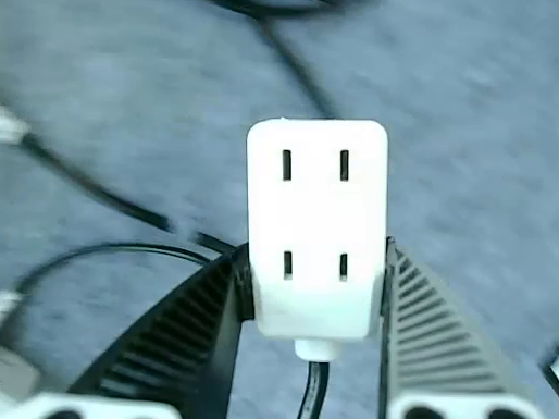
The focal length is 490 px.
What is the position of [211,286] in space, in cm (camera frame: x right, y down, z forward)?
(-1.6, 1.8, 11.4)

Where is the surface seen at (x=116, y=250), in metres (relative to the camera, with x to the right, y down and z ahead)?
(-0.072, 0.018, 0.222)

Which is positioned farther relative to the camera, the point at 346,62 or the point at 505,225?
the point at 505,225

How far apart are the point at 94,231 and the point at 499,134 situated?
0.578ft

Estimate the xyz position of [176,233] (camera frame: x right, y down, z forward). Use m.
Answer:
(-0.045, 0.010, 0.218)

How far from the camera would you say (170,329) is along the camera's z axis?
9.9cm

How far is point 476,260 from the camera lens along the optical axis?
0.733ft

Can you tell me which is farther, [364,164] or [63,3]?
[63,3]

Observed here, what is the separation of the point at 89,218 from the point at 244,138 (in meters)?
0.077

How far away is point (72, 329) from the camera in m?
0.243

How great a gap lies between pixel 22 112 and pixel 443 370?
18.2cm

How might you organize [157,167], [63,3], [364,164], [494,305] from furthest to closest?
[494,305], [157,167], [63,3], [364,164]

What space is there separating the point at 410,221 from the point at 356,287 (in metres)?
0.102

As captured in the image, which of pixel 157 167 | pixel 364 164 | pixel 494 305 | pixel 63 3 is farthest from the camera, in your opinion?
pixel 494 305

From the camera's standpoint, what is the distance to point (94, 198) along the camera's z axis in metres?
0.211

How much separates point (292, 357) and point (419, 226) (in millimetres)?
93

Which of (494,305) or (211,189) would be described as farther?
(494,305)

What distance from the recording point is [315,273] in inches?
4.78

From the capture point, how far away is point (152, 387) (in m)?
0.085

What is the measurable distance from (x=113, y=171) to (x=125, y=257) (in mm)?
42

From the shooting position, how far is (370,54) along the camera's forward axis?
0.182 meters

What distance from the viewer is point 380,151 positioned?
0.114 m

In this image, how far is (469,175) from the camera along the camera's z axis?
0.670ft
